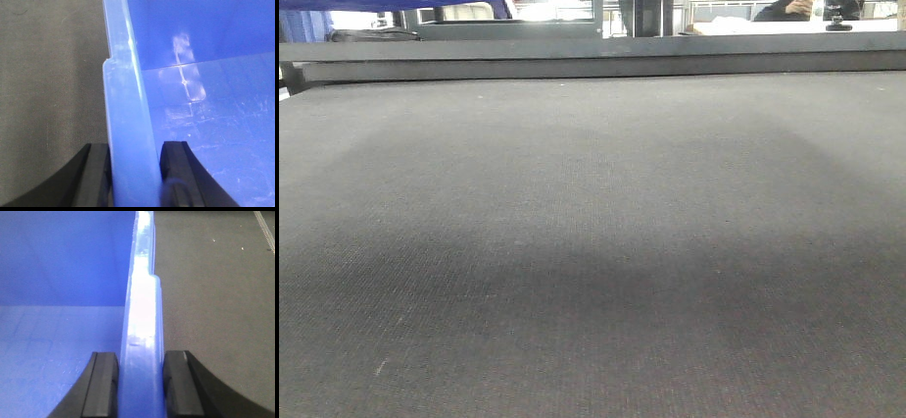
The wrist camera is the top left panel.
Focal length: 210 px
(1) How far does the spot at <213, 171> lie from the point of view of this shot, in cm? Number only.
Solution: 25.4
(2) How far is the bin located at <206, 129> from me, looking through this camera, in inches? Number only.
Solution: 11.0
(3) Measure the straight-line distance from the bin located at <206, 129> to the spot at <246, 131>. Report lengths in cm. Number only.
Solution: 5.1
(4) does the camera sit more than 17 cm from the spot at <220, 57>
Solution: yes
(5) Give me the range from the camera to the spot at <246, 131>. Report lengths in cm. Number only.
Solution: 27.8
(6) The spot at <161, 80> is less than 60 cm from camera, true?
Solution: yes
